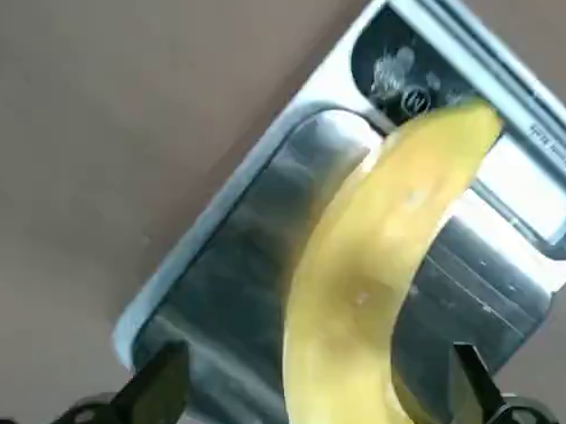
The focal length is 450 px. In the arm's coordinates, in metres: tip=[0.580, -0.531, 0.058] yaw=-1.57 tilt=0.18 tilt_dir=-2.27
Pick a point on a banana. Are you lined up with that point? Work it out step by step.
Banana: at (361, 304)
Where the gripper would land: (321, 344)
Error right in the picture: about 0.015 m
Error up in the picture: about 0.013 m
Picture right, in the arm's axes = (cos(yaw), sin(yaw)) = (cos(-1.57), sin(-1.57)) = (0.001, -1.000)
Picture up, in the arm's axes = (-sin(yaw), cos(yaw)) = (1.000, 0.001)
Move = error right * picture right + error up * picture up = 0.015 * (0.001, -1.000) + 0.013 * (1.000, 0.001) = (0.013, -0.015) m
Goal = tip + move = (0.580, -0.531) + (0.013, -0.015) = (0.593, -0.546) m
Length of the move = sqrt(0.013^2 + (-0.015)^2) = 0.01985 m
Lined up (within 0.02 m)? 0.01985 < 0.02, so yes
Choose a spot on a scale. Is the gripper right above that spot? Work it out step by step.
Scale: at (234, 268)
Where the gripper would land: (321, 344)
Error right in the picture: about -0.033 m
Error up in the picture: about 0.018 m
Picture right, in the arm's axes = (cos(yaw), sin(yaw)) = (cos(-1.57), sin(-1.57)) = (0.001, -1.000)
Picture up, in the arm's axes = (-sin(yaw), cos(yaw)) = (1.000, 0.001)
Move = error right * picture right + error up * picture up = -0.033 * (0.001, -1.000) + 0.018 * (1.000, 0.001) = (0.018, 0.033) m
Goal = tip + move = (0.580, -0.531) + (0.018, 0.033) = (0.598, -0.498) m
Length of the move = sqrt(0.018^2 + 0.033^2) = 0.038 m
Lined up (within 0.02 m)? 0.038 >= 0.02, so no
